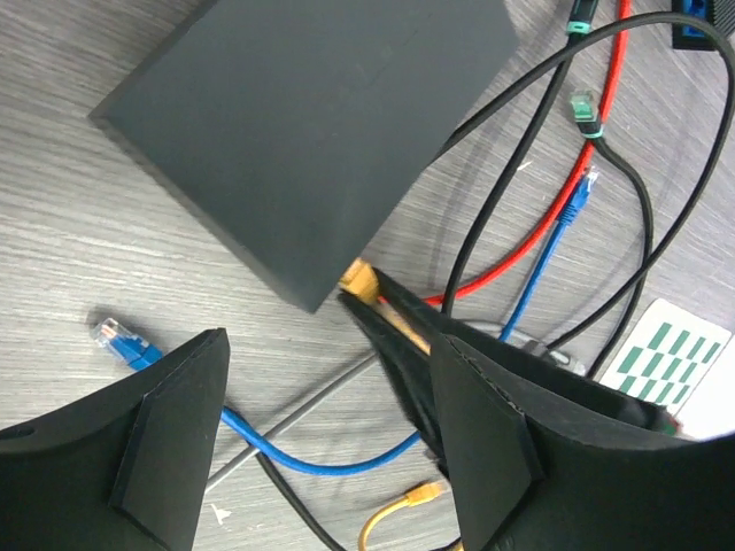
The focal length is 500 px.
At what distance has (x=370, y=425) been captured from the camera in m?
0.36

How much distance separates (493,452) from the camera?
0.09 m

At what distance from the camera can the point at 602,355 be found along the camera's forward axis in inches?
21.03

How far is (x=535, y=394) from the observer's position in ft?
0.31

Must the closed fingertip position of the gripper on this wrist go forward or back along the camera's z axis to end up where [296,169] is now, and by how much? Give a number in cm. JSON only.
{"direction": "forward", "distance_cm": 2.0}

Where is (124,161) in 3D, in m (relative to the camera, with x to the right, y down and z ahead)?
(-0.095, -0.045, 0.188)

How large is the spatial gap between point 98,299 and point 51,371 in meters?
0.04

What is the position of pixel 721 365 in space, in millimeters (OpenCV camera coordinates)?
(563, 144, 820)

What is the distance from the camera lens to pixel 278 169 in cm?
16.4

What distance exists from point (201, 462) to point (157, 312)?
126 mm

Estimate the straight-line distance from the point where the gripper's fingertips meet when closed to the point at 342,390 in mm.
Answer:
187

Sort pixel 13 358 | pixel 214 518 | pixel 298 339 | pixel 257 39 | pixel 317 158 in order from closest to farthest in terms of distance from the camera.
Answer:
pixel 257 39, pixel 317 158, pixel 13 358, pixel 298 339, pixel 214 518

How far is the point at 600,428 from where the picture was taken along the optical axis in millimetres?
74

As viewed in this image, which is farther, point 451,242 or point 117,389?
point 451,242

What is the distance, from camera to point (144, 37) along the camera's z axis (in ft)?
0.57

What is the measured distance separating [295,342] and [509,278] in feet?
0.58

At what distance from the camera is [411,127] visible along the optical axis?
0.20m

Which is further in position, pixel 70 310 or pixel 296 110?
pixel 70 310

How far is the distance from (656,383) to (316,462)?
538 mm

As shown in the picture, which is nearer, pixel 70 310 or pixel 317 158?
pixel 317 158

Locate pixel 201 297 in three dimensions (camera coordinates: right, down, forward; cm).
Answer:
(-8.0, 1.1, 23.5)

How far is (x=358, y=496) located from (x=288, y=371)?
0.547 feet

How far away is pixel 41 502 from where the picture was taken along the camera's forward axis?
5.4 cm

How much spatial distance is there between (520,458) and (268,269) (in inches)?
4.58

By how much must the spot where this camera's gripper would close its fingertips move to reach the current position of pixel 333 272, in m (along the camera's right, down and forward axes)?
(-0.001, -0.020, 0.042)

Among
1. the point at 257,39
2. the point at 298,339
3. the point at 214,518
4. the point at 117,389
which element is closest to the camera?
the point at 117,389

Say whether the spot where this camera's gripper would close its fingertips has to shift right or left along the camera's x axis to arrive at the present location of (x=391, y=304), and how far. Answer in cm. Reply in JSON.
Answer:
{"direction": "right", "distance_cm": 2.3}
